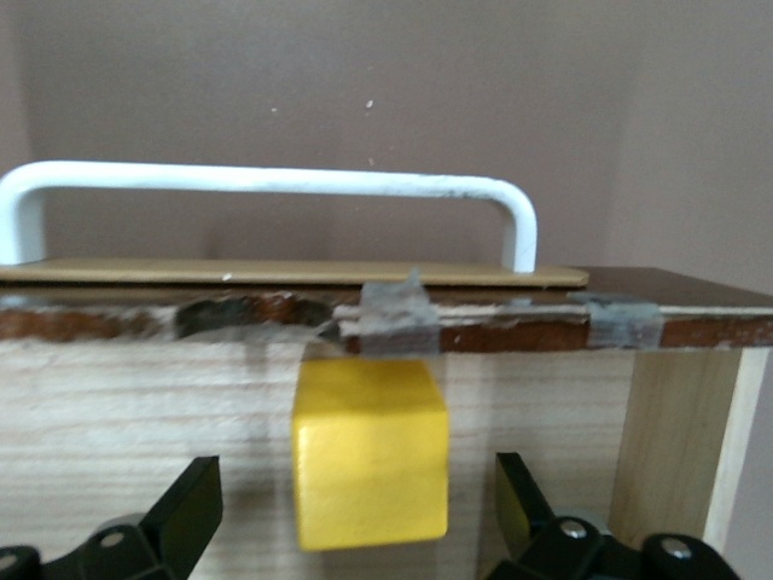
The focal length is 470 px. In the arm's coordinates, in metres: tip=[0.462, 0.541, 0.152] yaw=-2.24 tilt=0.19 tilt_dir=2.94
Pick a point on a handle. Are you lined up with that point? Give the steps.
Handle: pixel (266, 180)
Spot straight below the gripper: (358, 462)
Offset right in the picture ≈ -0.024 m
Offset up in the picture ≈ 0.097 m
Picture right, in the arm's axes = (cos(yaw), sin(yaw)) = (cos(-2.24), sin(-2.24)) = (-0.620, -0.784)
Picture up, in the arm's axes = (-sin(yaw), cos(yaw)) = (0.784, -0.620)
Move = offset right * picture right + offset up * picture up = -0.024 * (-0.620, -0.784) + 0.097 * (0.784, -0.620) = (0.091, -0.041) m
Goal = tip + move = (0.462, 0.541) + (0.091, -0.041) = (0.553, 0.500) m
Length of the move = sqrt(0.091^2 + (-0.041)^2) = 0.100 m
Lined up (within 0.02 m)? 0.100 >= 0.02, so no
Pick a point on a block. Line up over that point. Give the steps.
Block: pixel (368, 454)
Spot straight below the gripper: (358, 462)
Offset right in the picture ≈ 0.003 m
Offset up in the picture ≈ 0.019 m
Picture right, in the arm's axes = (cos(yaw), sin(yaw)) = (cos(-2.24), sin(-2.24)) = (-0.620, -0.784)
Picture up, in the arm's axes = (-sin(yaw), cos(yaw)) = (0.784, -0.620)
Move = offset right * picture right + offset up * picture up = 0.003 * (-0.620, -0.784) + 0.019 * (0.784, -0.620) = (0.013, -0.014) m
Goal = tip + move = (0.462, 0.541) + (0.013, -0.014) = (0.475, 0.527) m
Length of the move = sqrt(0.013^2 + (-0.014)^2) = 0.019 m
Lined up already (within 0.02 m)? 0.019 < 0.02, so yes
